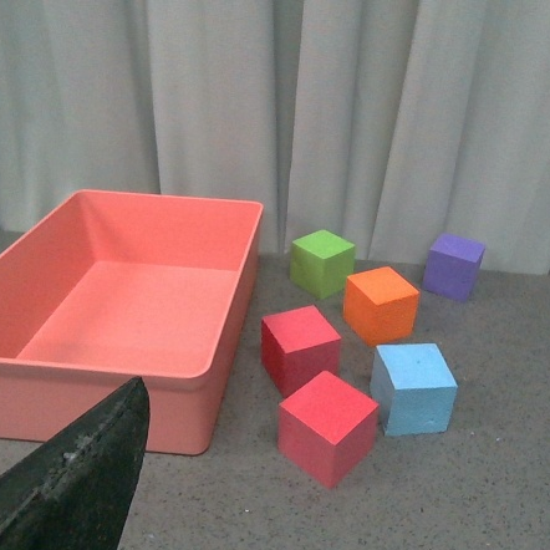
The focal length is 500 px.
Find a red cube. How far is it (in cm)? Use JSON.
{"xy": [327, 417], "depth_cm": 39.6}
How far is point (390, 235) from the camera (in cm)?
70.9
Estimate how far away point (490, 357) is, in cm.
56.2
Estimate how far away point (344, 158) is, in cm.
66.0
